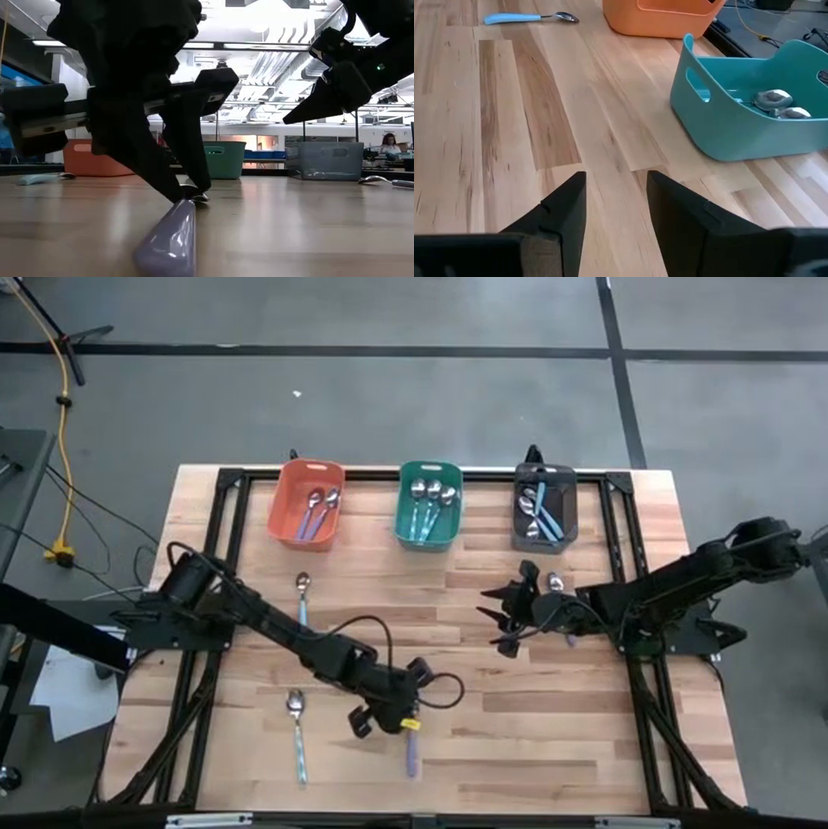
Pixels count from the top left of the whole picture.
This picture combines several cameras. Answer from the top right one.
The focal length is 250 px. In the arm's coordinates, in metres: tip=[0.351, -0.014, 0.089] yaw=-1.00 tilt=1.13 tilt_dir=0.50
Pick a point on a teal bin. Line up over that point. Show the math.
Teal bin: pixel (743, 115)
Going straight down, the gripper lands at: (589, 260)
Offset right in the image ≈ 0.121 m
Offset up in the image ≈ 0.097 m
Image right, in the arm's axes = (cos(yaw), sin(yaw)) = (cos(-1.00), sin(-1.00)) = (0.540, -0.841)
Image up, in the arm's axes = (-sin(yaw), cos(yaw)) = (0.841, 0.540)
Move = offset right × image right + offset up × image up = 0.121 × (0.540, -0.841) + 0.097 × (0.841, 0.540) = (0.147, -0.049) m
Goal = tip + move = (0.351, -0.014) + (0.147, -0.049) = (0.498, -0.063) m
Length of the move = √(0.147² + (-0.049)²) = 0.155 m
Lined up already (within 0.02 m)? 0.155 ≥ 0.02, so no
